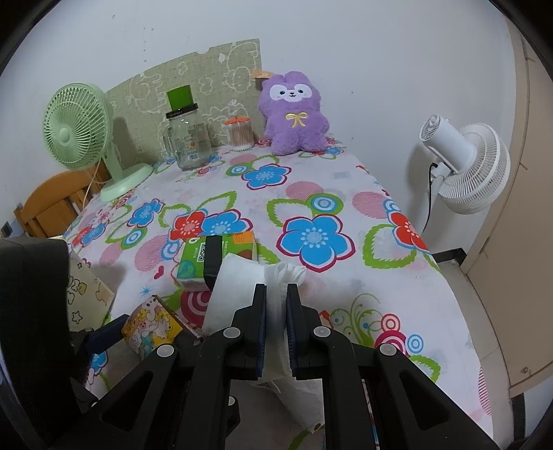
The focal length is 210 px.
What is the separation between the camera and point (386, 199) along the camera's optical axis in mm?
265

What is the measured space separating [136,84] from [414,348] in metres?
0.749

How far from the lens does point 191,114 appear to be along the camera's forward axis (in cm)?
36.1

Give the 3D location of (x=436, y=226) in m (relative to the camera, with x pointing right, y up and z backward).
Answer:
(0.762, 0.048, -0.794)

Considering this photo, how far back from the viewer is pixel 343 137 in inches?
21.03

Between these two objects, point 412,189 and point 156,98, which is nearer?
point 156,98

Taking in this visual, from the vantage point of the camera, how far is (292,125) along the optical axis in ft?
1.248

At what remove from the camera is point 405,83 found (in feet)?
1.322

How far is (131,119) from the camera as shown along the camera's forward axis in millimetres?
445

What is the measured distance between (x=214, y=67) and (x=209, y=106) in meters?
0.110

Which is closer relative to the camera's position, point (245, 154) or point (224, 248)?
point (224, 248)

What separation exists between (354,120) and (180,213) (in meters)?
0.505

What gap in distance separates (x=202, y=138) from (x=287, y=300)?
423mm

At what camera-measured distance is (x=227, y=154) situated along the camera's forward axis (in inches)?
18.58

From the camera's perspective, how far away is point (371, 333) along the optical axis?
0.460ft

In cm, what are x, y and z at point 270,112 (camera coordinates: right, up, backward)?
(-1.0, 26.3, -39.7)

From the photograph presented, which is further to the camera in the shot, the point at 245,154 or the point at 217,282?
the point at 245,154

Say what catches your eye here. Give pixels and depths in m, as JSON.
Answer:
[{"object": "white cushion", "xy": [238, 287], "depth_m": 0.148}]
